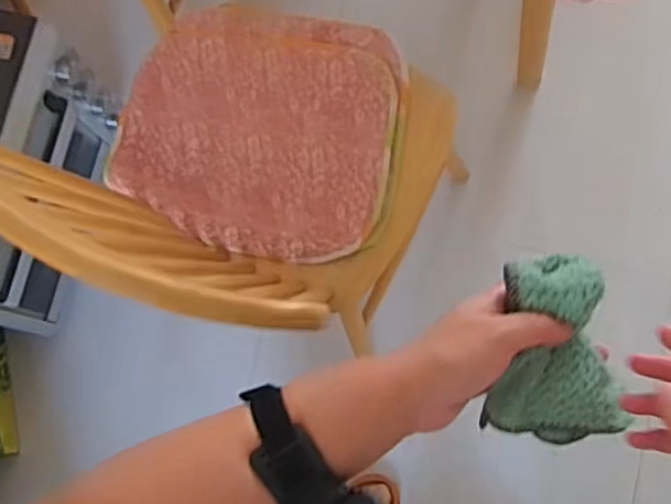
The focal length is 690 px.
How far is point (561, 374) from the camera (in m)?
0.414
